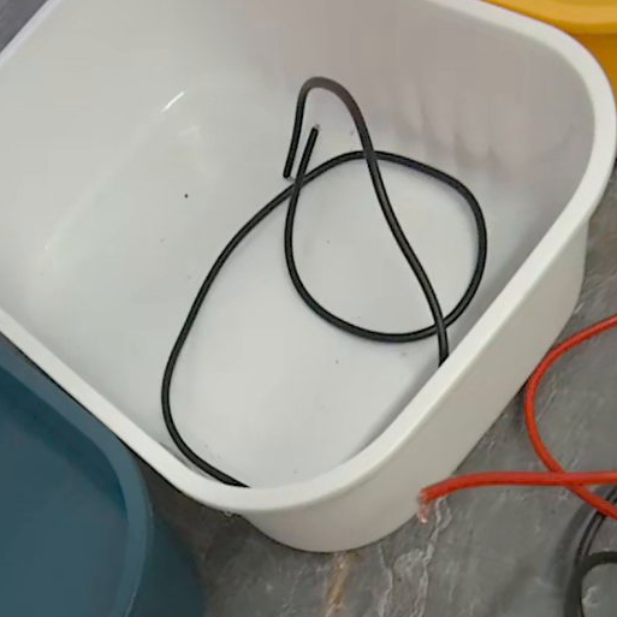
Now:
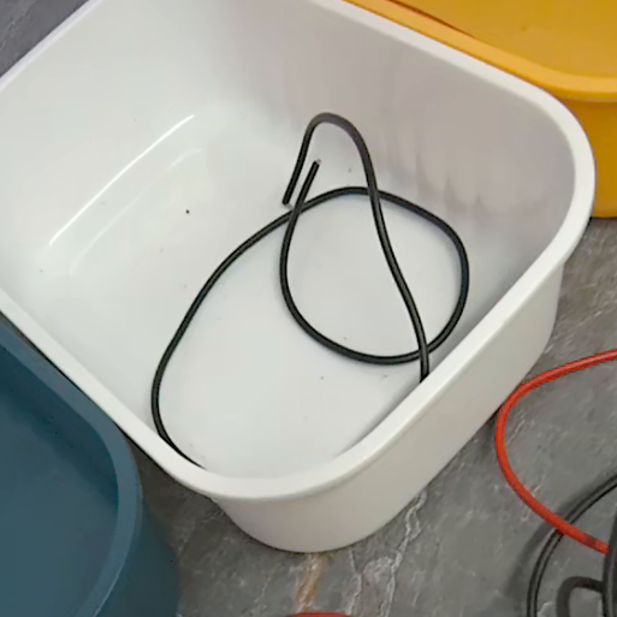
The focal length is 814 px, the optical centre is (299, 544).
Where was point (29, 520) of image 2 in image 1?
[48, 537]
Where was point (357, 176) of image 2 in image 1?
[356, 140]
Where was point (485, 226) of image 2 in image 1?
[501, 180]
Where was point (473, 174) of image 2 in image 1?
[484, 125]
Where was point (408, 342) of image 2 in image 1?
[424, 316]
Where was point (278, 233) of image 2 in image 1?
[281, 210]
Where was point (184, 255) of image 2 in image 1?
[186, 243]
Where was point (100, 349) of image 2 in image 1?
[103, 356]
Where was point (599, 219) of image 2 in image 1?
out of view
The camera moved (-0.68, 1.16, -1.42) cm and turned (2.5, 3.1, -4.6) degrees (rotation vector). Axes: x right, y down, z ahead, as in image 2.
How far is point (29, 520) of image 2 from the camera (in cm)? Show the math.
Same point in image 1: (48, 537)
Lens distortion: small
Corrected for the turn = (48, 537) rotated by (-2.5, -3.1, 4.6) degrees = (-1, 550)
Shift in x = -1 - 29 = -30 px
Pixels from centre = -1 - 299 = -300 px
Depth = (focal length * move right - pixels from centre * move ahead) / shift = (814 * (-0.68) - (-300) * (-1.42)) / (-30) = (-553.52 - 426) / (-30) = -979.52 / (-30) = 32.7 cm
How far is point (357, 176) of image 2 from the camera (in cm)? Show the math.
Same point in image 1: (356, 140)
Lens distortion: small, but non-square pixels can throw off triangulation
Depth: about 34.8 cm
